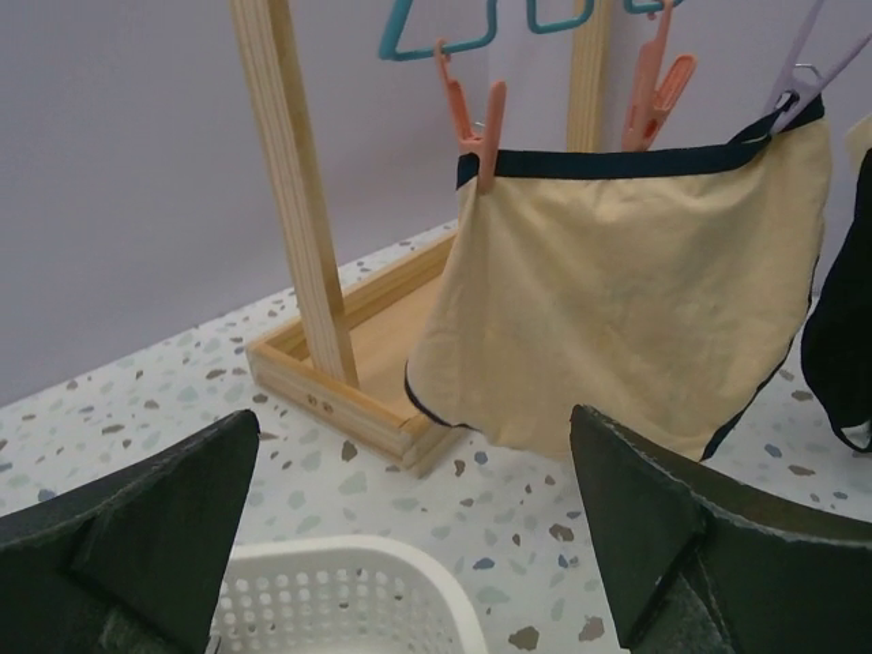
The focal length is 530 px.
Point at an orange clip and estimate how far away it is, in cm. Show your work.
Position in the image: (651, 102)
Edge pixels: (637, 70), (682, 91)
Apparent size = √((682 - 637)² + (91 - 70)²) = 50 px
Physical size ≈ 2.9 cm
Distance from the camera = focal length × physical size / apparent size = 530 × 2.9 / 50 = 30.7 cm
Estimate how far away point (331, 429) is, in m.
0.512
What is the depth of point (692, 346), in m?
0.313
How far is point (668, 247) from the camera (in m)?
0.286
